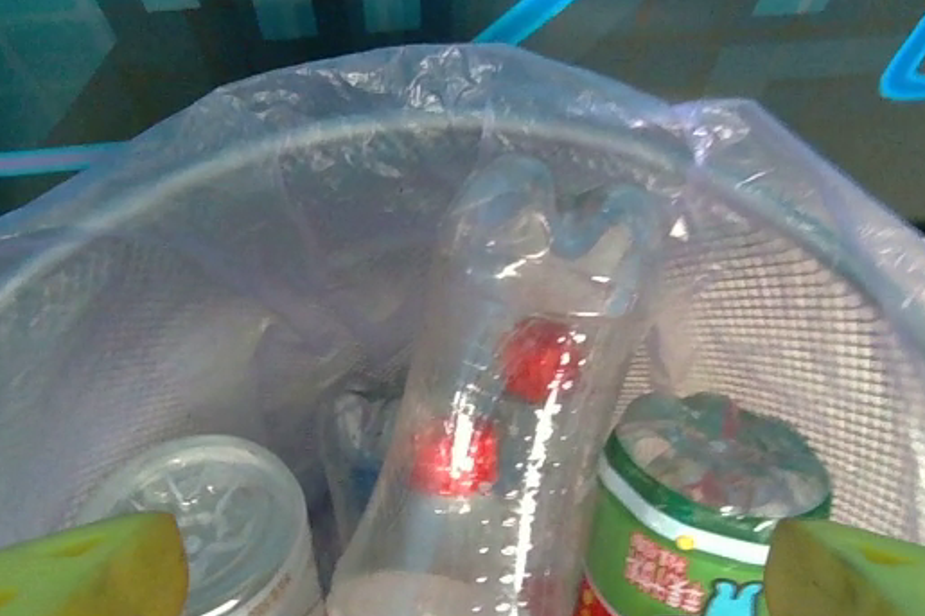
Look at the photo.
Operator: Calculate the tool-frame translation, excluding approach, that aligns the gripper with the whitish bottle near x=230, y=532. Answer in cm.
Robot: Left: 6.8cm, then down: 7.6cm
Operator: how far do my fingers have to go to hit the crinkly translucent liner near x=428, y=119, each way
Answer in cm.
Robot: Left: 1.2cm, then up: 3.2cm, then forward: 11.3cm
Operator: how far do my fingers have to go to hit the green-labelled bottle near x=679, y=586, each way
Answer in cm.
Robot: Right: 5.3cm, then down: 7.3cm, then forward: 5.8cm
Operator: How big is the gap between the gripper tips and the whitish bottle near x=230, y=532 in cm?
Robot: 12.7cm
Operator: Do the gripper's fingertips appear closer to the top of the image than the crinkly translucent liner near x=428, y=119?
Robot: No
